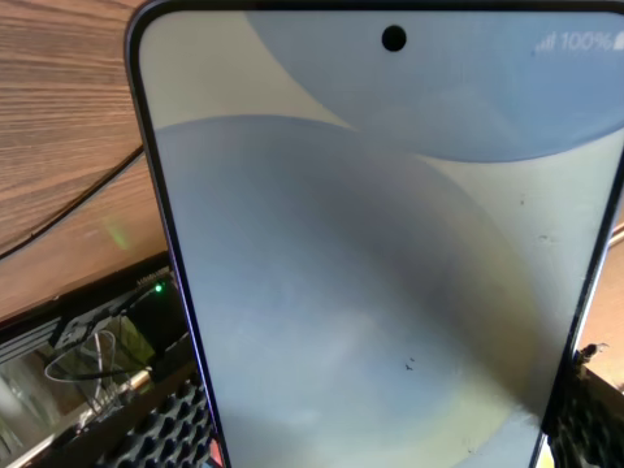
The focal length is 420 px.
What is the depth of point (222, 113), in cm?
6.6
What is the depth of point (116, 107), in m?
0.249
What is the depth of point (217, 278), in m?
0.078
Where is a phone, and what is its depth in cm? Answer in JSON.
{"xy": [391, 141], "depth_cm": 6.7}
